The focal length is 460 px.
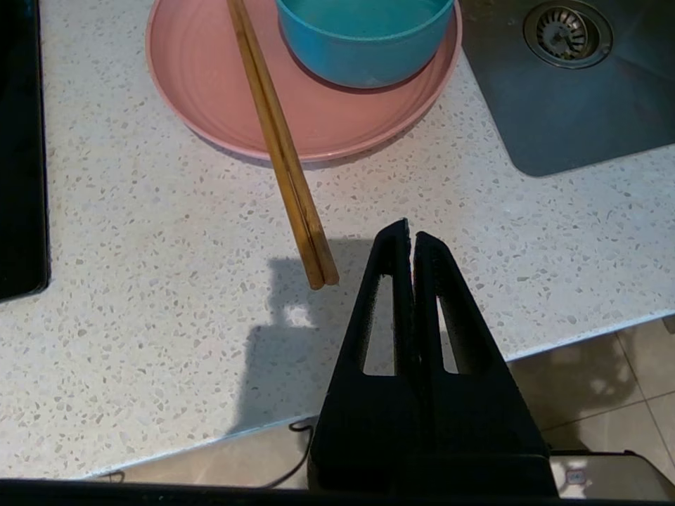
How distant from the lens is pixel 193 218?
281mm

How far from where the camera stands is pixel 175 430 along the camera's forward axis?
0.786 ft

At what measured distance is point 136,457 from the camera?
0.775ft

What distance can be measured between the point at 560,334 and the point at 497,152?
0.383 ft

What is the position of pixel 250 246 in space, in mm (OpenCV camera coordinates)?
(-50, -4, 273)

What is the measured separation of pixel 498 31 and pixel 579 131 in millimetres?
94

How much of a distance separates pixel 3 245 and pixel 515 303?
296 millimetres

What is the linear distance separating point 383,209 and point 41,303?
20.5 cm

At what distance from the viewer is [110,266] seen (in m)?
0.274

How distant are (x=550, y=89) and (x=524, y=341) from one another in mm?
171

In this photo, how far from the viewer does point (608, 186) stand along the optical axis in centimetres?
26.8

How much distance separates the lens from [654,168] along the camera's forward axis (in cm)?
27.0

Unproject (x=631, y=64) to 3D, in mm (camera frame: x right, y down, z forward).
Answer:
(202, -129, 300)

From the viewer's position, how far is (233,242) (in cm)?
27.4

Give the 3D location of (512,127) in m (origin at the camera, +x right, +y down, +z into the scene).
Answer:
(0.113, -0.081, 0.288)

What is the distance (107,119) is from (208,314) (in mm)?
155

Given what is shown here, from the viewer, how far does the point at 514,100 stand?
295 millimetres

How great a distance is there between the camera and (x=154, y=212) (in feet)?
0.934
